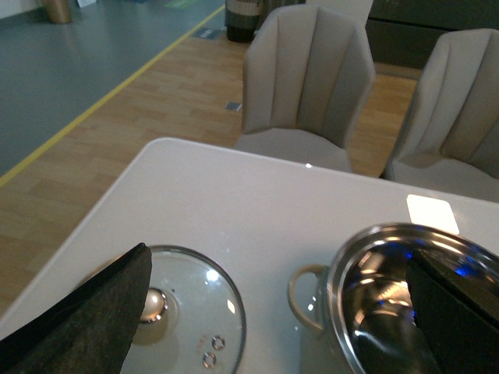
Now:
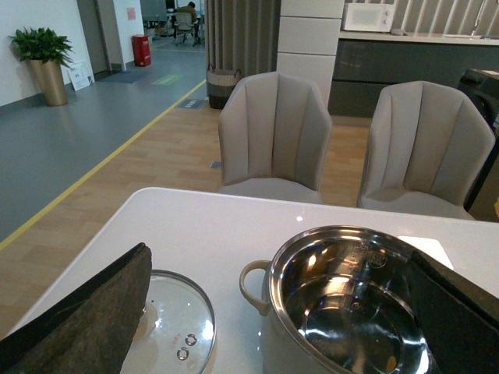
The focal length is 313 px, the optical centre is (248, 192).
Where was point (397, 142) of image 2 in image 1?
[445, 102]
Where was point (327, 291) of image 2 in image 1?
[383, 295]
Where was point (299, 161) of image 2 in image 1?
[328, 114]
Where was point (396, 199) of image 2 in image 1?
[430, 166]
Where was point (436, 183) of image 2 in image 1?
[478, 152]
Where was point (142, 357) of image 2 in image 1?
[162, 360]
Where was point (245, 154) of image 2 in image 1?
[269, 101]
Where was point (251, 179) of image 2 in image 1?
[273, 129]
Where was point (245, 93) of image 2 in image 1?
[278, 27]
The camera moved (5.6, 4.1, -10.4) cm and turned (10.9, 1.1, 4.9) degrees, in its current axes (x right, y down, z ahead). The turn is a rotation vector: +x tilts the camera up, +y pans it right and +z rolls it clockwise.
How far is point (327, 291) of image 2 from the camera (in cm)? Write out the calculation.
Same point in image 1: (383, 295)
Lens distortion: small
Without the rotation = (383, 295) rotated by (-10.9, -1.1, -4.9) degrees = (398, 352)
Disparity in x = 398 - 327 = 71 px
Pixels from centre = 398 - 248 = 150 px
Depth = (focal length × move right - pixels from centre × move ahead) / disparity = (313 × 5.6 - 150 × (-10.4)) / 71 = (1752.8 - (-1560)) / 71 = 3312.8 / 71 = 46.7 cm
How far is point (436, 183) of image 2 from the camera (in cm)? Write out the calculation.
Same point in image 1: (478, 152)
Lens distortion: small
Without the rotation = (478, 152) rotated by (-10.9, -1.1, -4.9) degrees = (465, 193)
Disparity in x = 465 - 436 = 29 px
Pixels from centre = 465 - 248 = 217 px
Depth = (focal length × move right - pixels from centre × move ahead) / disparity = (313 × 5.6 - 217 × (-10.4)) / 29 = (1752.8 - (-2256.8)) / 29 = 4009.6 / 29 = 138.3 cm
